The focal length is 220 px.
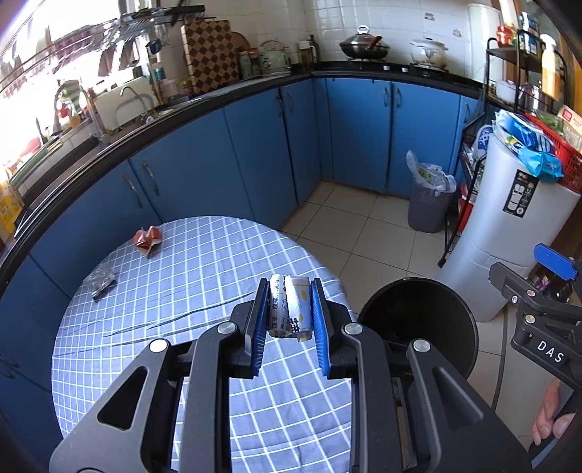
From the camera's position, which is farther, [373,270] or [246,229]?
[373,270]

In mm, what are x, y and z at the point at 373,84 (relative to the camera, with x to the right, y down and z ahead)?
(434, -777, 921)

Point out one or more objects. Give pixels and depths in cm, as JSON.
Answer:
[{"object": "black counter", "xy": [397, 71], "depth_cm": 90.0}, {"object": "red wrapper", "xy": [147, 239], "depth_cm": 37.5}]

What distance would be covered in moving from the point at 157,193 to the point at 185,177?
109mm

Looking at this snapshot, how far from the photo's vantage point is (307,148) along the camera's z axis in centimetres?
123.8

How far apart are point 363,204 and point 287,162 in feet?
1.801

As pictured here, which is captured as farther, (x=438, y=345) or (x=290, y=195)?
(x=290, y=195)

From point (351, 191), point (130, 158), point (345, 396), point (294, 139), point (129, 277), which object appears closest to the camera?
point (345, 396)

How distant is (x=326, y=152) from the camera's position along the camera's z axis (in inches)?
54.44

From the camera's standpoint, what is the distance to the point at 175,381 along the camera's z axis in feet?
0.195

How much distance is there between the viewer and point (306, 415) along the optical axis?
0.570ft

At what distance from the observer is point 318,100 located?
45.22 inches

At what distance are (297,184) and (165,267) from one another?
1007 millimetres

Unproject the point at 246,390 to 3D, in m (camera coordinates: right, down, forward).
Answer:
(-0.048, 0.171, 0.199)

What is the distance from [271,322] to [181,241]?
348 mm

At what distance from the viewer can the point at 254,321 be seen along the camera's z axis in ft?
0.273

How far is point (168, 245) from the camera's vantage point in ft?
1.259

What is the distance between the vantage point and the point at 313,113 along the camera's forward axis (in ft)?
3.890
